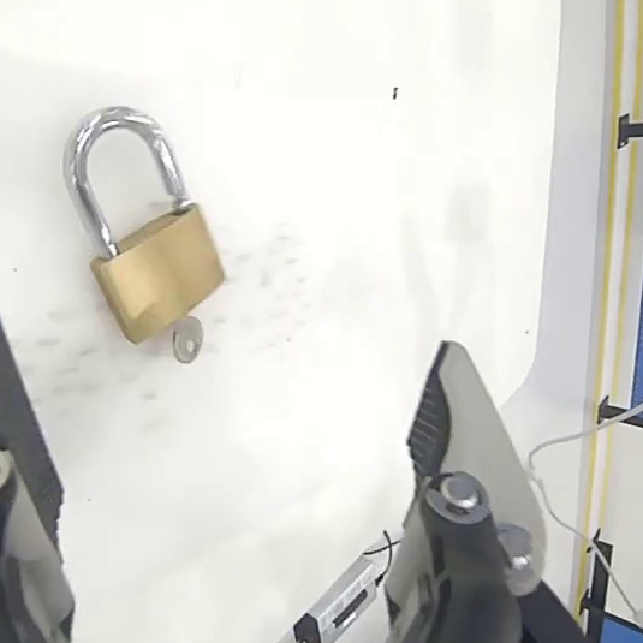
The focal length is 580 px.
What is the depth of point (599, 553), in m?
3.391
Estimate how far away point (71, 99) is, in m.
0.179
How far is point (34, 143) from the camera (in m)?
0.174
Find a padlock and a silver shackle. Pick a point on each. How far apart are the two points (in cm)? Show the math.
Padlock: pixel (162, 271), depth ≈ 20.5 cm
Silver shackle: pixel (114, 117), depth ≈ 18.9 cm
Gap in the image plane ≈ 5.1 cm
Depth gap = 20.5 - 18.9 = 1.6 cm
Straight-line distance = √(gap in the image plane² + depth gap²) = √(5.1² + 1.6²) = 5.3 cm
